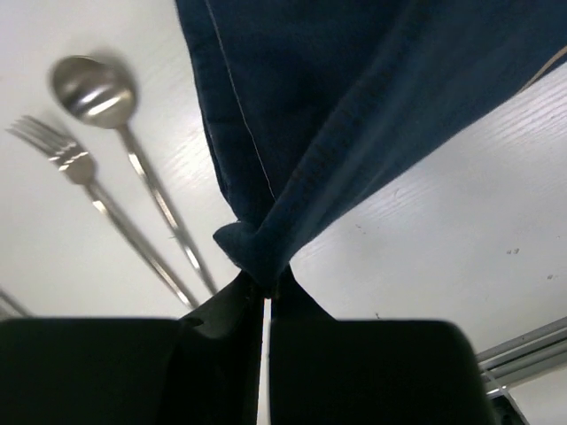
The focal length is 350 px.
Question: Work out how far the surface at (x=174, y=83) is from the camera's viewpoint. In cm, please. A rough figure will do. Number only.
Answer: 23

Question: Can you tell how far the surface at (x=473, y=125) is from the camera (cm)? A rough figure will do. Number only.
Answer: 23

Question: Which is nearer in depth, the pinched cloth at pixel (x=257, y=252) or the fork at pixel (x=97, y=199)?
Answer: pinched cloth

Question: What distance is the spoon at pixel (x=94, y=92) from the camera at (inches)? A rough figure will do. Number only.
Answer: 9

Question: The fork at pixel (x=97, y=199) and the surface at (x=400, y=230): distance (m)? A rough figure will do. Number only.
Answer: 0.24

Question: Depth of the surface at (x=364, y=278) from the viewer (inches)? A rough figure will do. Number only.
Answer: 11

